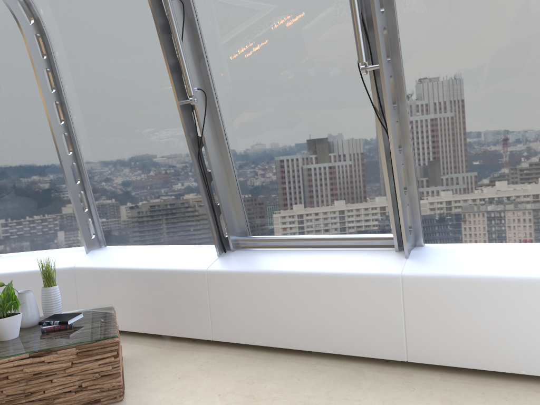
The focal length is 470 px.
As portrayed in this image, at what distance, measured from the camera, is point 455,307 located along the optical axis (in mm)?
2887

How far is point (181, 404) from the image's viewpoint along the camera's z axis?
284cm

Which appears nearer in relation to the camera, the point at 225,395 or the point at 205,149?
the point at 225,395

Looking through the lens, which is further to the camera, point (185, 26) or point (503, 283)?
point (185, 26)

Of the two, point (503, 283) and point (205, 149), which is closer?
point (503, 283)

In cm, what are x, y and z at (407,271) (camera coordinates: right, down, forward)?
(90, 45, 304)

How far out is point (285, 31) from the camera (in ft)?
10.8

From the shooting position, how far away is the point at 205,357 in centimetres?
357

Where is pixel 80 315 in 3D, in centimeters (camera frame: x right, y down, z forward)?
(-132, 79, 327)

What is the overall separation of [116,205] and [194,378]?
215 cm

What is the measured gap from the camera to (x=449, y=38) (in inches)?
114

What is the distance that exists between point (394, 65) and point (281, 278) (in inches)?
65.5

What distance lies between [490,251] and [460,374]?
801 mm

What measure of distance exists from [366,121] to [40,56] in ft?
10.1

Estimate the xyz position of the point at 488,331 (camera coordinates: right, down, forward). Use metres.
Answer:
(1.31, 0.78, 2.81)

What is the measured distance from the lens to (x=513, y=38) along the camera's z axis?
9.00ft

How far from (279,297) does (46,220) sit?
2.81 m

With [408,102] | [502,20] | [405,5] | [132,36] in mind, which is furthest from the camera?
[132,36]

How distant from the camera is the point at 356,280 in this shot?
3.17 m

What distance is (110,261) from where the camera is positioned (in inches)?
172

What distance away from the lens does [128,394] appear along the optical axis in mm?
3034

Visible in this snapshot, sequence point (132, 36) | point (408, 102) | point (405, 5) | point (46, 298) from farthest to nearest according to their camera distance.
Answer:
point (132, 36), point (46, 298), point (408, 102), point (405, 5)

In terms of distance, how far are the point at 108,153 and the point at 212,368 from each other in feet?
7.53
